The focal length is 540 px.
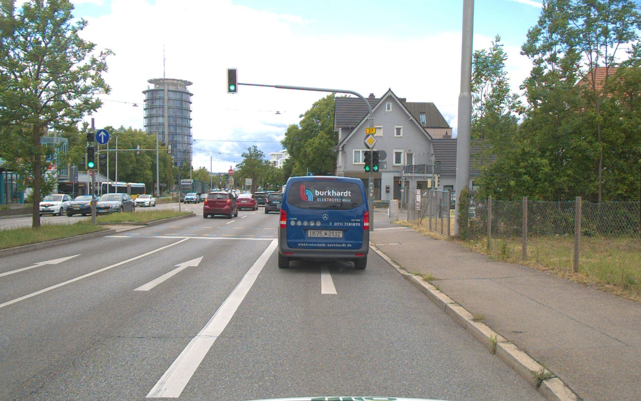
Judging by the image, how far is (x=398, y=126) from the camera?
58.2m

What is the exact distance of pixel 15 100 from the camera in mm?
14239

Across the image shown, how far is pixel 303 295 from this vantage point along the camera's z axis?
8.24 metres

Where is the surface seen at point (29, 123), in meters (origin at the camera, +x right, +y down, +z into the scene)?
(-8.18, -1.94, 14.90)

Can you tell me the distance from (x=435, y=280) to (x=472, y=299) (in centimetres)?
164

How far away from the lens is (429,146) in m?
58.4

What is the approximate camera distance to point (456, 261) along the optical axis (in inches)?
468

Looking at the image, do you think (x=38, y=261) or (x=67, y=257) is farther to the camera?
(x=67, y=257)

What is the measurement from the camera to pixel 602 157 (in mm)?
15349

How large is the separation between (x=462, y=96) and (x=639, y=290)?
949 cm

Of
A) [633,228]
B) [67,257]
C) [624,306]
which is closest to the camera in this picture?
[624,306]

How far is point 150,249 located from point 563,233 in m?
11.8

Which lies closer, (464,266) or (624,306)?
(624,306)

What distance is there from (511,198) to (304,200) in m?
8.20

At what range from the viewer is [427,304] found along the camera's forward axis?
771 cm

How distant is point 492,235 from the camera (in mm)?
15828

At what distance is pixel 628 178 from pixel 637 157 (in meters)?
0.66

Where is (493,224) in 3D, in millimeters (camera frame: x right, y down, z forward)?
(4970, 762, 15996)

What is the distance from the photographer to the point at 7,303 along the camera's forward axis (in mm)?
7263

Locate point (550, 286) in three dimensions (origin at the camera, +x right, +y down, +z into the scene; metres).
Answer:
(3.52, 1.33, 8.42)

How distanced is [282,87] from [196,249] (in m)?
9.37

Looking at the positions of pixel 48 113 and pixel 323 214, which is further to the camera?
pixel 48 113

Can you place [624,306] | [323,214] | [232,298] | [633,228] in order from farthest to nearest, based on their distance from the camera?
[633,228], [323,214], [232,298], [624,306]
